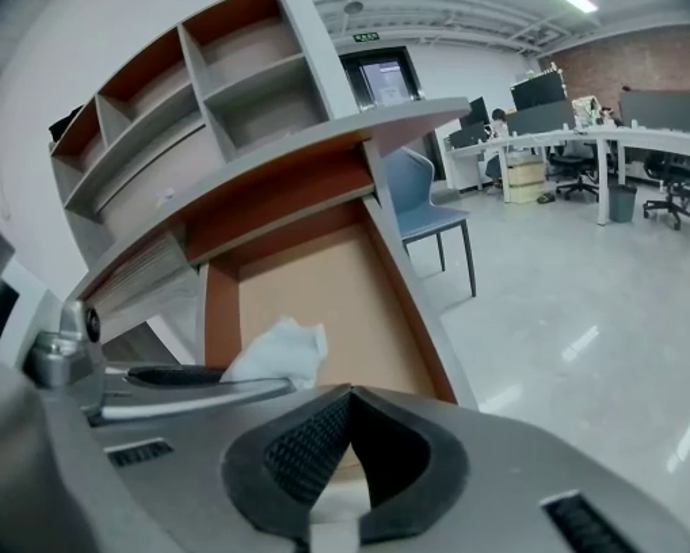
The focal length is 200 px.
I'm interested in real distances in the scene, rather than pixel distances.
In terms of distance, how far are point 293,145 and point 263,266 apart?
0.168m

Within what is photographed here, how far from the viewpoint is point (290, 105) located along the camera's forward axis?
0.458 m

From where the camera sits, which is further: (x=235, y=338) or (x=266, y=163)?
(x=235, y=338)

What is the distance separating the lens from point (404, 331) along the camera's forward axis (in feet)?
0.612

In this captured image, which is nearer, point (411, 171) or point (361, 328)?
point (361, 328)

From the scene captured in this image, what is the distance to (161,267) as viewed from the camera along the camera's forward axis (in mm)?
187

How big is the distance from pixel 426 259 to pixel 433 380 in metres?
1.454

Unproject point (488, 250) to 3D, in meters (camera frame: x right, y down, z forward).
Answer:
(1.053, -0.202, 1.297)

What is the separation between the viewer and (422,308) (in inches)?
5.36

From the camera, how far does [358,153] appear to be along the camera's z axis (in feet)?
0.626

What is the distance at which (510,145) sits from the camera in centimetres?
170.2

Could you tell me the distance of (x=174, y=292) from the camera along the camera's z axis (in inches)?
7.90

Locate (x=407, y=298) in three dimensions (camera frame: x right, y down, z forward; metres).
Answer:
(0.050, 0.018, 0.157)

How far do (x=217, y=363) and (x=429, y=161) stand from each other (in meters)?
1.316

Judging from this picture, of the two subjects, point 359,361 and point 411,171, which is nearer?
point 359,361

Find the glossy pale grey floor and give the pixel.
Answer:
(593, 336)

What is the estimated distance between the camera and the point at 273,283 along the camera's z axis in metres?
0.242

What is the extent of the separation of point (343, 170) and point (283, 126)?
0.454m
